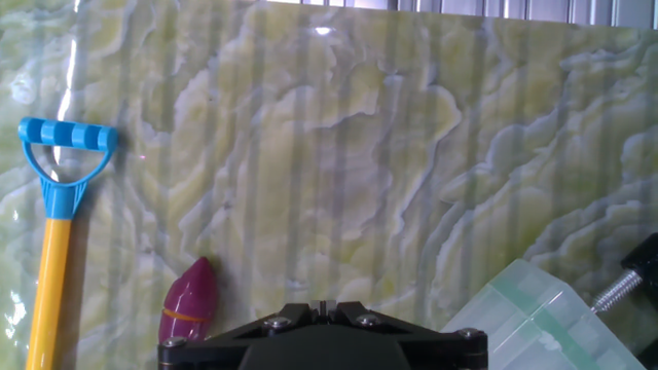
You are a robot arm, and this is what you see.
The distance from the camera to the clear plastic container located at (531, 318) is 33.0 cm.
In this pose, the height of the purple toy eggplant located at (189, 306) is 3.9 cm.
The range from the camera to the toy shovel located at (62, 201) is 40.1 cm.
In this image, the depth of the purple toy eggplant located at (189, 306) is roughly 38.6 cm.
